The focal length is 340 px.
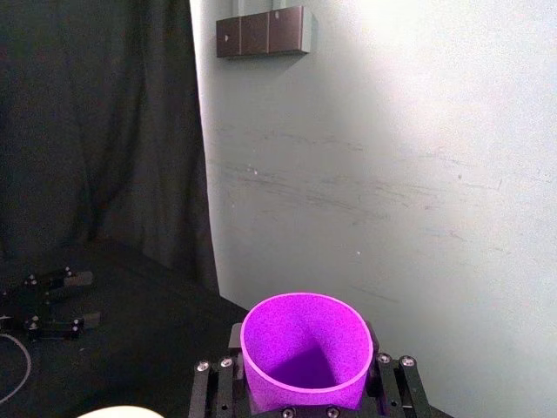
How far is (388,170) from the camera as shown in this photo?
71.0 centimetres

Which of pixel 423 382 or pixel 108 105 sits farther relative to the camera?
pixel 108 105

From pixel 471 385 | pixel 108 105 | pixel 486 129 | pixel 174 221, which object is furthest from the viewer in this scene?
pixel 174 221

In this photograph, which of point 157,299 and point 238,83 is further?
point 238,83

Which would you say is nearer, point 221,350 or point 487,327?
point 221,350

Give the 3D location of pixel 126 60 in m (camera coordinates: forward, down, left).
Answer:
(0.852, -0.374, 0.379)

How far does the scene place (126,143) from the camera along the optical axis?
910 mm

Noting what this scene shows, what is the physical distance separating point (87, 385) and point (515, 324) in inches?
28.33

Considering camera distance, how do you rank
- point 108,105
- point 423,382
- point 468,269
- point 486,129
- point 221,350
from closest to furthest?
point 221,350
point 486,129
point 468,269
point 423,382
point 108,105

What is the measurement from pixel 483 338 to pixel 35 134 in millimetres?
1045

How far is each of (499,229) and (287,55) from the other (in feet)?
1.917

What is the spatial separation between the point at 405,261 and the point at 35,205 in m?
0.859

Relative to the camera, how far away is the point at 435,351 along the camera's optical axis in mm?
734

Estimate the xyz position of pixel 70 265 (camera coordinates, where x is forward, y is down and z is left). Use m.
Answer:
(0.768, 0.126, 0.470)

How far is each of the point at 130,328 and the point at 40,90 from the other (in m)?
0.568

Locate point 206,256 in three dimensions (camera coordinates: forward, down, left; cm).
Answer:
(99.3, 13.6, 20.6)

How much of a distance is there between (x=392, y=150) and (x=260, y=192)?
0.383 metres

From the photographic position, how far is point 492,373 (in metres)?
0.673

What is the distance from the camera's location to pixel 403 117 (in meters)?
0.671

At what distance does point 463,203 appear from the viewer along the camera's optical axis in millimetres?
636

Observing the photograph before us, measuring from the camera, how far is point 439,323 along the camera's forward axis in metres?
0.714

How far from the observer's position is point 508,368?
2.144ft

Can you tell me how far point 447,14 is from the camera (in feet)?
1.934
